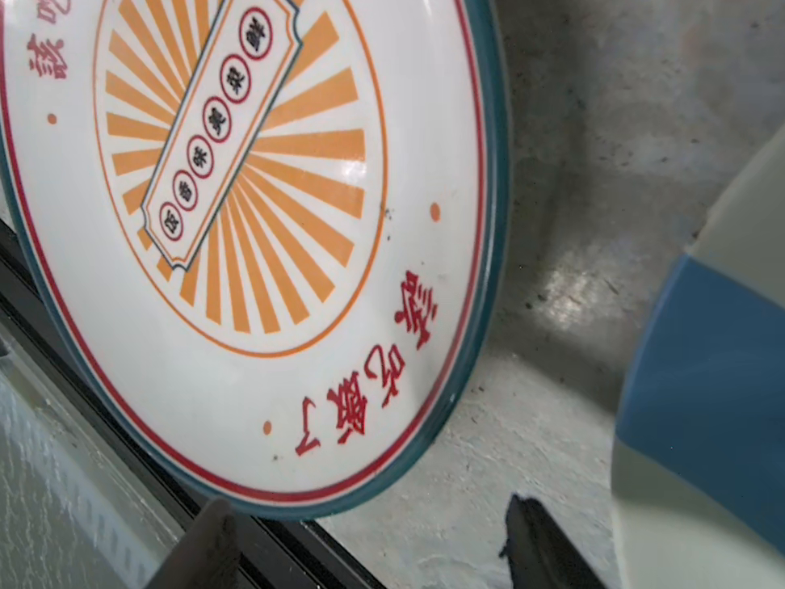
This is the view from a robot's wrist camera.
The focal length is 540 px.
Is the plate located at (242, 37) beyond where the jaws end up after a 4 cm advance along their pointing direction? Yes
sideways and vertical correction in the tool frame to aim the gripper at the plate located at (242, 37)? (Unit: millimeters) 33 mm to the left, 64 mm up
